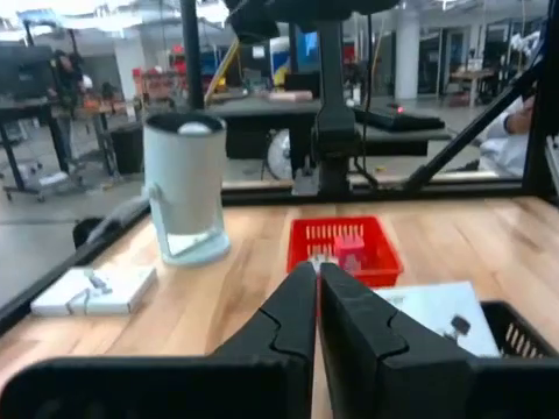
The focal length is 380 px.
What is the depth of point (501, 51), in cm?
396.0
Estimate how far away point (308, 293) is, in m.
0.083
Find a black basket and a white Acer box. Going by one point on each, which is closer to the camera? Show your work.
Black basket: pixel (521, 343), depth: about 27.5 cm
White Acer box: pixel (91, 291), depth: about 43.9 cm
Compare the depths: 27.5 < 43.9
Closer to the camera: black basket
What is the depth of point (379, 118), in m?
1.049
